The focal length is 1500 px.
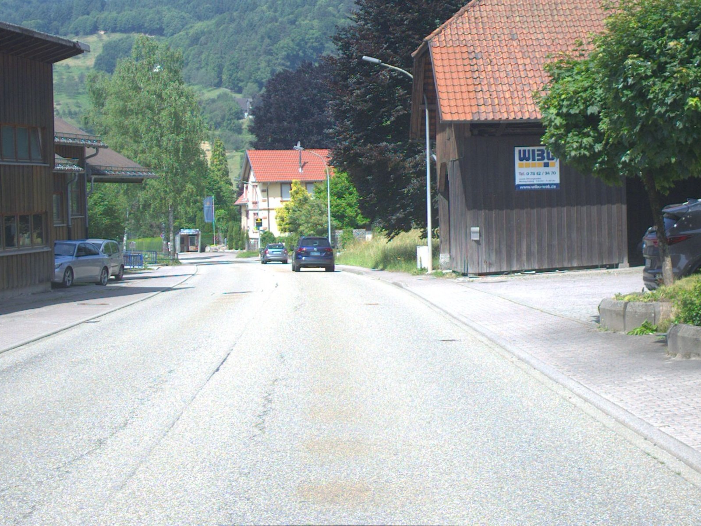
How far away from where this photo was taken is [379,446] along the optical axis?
10.9 m

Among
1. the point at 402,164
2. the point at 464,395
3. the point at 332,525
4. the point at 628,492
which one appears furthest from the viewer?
the point at 402,164

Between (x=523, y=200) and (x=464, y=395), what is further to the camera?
(x=523, y=200)

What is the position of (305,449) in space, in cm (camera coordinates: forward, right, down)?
(1076, -32, 133)

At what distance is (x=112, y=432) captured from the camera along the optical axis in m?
11.8

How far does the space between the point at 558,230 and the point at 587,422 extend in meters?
32.2

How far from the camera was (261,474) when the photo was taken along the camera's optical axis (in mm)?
9608

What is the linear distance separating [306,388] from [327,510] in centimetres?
669

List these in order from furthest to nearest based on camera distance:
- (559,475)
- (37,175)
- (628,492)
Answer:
(37,175)
(559,475)
(628,492)

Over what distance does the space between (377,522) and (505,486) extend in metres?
1.26

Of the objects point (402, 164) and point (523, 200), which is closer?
point (523, 200)

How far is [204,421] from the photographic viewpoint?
12.2 meters

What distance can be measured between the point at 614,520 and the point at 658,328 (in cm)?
1164

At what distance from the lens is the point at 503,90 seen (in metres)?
43.4

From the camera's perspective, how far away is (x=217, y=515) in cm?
820

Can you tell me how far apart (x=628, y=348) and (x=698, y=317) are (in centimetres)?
228

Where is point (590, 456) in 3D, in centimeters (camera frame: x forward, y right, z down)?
(1047, 167, 134)

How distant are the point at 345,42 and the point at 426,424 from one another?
49.2 m

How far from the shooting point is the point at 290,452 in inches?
416

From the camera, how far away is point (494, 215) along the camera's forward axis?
4413 centimetres

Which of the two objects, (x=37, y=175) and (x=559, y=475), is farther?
(x=37, y=175)

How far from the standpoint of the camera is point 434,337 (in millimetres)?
22309

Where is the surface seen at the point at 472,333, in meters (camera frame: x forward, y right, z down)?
(23.32, 1.90, 1.09)
